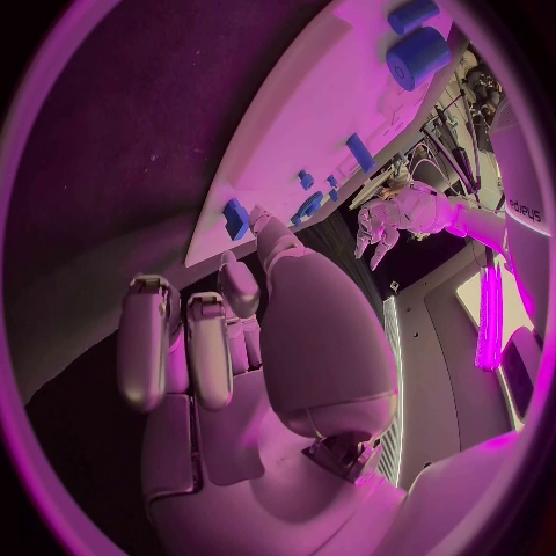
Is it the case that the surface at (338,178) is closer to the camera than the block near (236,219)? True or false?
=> false
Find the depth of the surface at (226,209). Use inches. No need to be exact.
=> 5 inches
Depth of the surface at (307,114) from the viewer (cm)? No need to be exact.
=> 7 centimeters
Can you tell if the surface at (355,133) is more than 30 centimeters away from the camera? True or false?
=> false
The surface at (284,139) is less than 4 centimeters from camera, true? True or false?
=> false
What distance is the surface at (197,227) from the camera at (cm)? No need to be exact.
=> 13 centimeters
